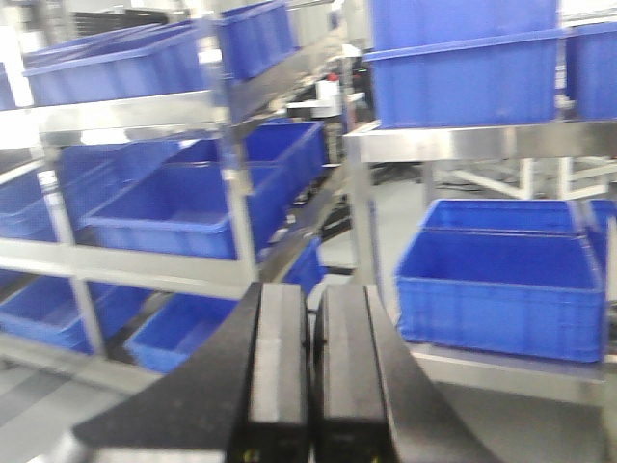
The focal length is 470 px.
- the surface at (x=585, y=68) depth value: 82.2 cm
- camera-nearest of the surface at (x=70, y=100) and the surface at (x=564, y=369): The surface at (x=564, y=369)
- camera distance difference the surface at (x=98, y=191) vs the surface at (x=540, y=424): 47.9 cm
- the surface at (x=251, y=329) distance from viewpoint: 9.3 cm
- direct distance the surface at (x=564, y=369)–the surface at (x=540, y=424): 39.7 cm
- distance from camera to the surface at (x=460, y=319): 104.6 cm
